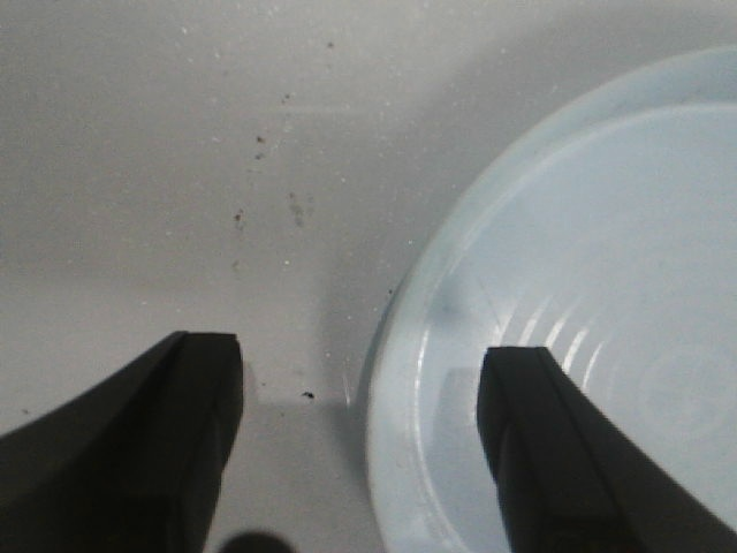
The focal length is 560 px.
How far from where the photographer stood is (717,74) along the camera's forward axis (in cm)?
14.8

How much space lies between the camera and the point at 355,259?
0.152 m

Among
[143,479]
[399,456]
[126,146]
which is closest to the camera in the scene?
[143,479]

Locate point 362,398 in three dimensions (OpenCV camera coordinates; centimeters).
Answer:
(-0.2, 4.2, 16.0)

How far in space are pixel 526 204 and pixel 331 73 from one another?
6.2cm

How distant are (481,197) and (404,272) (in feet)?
0.094

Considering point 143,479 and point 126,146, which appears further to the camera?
point 126,146

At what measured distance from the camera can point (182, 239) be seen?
148 millimetres

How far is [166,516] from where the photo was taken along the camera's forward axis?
2.77 inches

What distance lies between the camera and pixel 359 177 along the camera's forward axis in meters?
0.148

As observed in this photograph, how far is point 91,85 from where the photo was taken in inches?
5.51

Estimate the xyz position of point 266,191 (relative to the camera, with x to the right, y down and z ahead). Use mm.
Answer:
(-27, -15, 147)

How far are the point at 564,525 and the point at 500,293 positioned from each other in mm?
89

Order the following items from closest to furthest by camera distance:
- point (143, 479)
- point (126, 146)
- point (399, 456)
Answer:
point (143, 479) → point (126, 146) → point (399, 456)

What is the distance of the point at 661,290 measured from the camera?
0.519ft

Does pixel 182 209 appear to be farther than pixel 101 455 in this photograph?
Yes

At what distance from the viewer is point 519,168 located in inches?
5.90

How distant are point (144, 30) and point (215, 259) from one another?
0.193 feet

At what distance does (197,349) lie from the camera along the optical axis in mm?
106

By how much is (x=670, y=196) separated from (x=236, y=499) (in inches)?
5.79

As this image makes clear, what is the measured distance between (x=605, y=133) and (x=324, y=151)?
0.074 m

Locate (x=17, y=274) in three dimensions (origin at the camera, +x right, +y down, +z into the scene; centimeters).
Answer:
(-9.1, 0.6, 14.7)

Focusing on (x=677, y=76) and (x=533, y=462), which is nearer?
(x=533, y=462)
